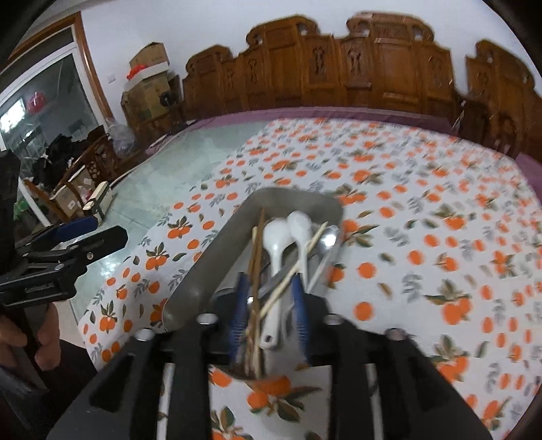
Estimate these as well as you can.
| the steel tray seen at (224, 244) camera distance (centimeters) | 24 |
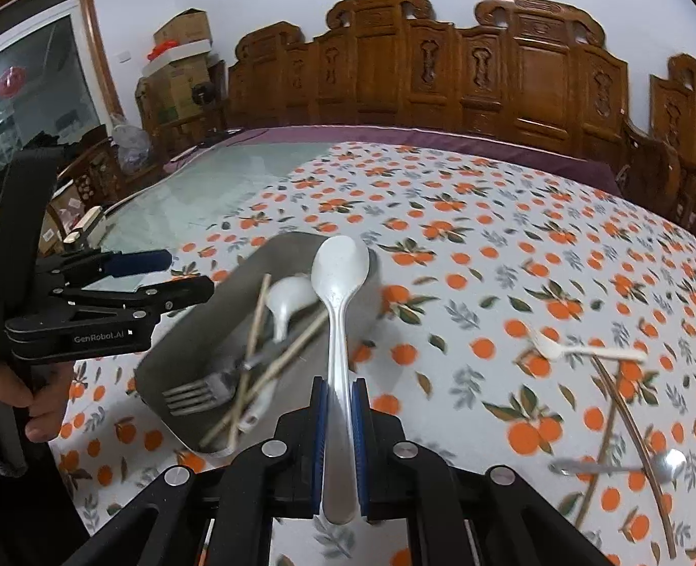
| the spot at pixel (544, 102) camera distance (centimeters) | 85 |
